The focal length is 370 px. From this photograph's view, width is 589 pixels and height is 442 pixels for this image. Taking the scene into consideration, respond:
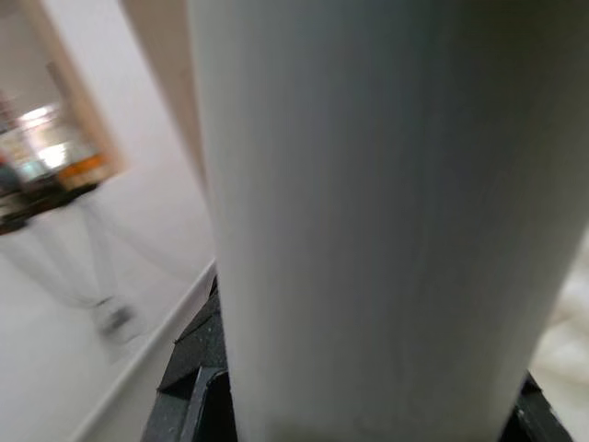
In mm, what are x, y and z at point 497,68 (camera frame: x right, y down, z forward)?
(22, -16, 40)

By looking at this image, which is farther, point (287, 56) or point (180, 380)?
point (180, 380)

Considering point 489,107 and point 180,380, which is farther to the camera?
point 180,380

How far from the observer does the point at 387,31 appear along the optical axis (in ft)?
0.130

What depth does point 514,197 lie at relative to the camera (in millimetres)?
45

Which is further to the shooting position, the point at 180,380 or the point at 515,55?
the point at 180,380

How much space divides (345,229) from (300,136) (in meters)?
0.013

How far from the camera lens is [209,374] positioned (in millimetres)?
63

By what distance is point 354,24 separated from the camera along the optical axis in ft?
0.132

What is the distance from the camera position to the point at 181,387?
2.48 inches

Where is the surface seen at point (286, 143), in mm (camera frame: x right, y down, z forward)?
(-1, -9, 46)

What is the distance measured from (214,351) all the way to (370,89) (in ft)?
0.170

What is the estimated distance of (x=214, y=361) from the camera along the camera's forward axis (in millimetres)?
65

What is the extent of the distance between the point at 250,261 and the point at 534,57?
0.141 ft

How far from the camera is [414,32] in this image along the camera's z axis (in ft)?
0.128

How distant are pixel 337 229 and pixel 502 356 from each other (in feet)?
0.112

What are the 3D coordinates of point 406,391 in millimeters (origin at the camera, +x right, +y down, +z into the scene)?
(16, 26, 55)

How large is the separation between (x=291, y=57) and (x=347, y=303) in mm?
32

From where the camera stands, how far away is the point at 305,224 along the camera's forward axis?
4.8cm

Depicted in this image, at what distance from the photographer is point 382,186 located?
0.044 metres
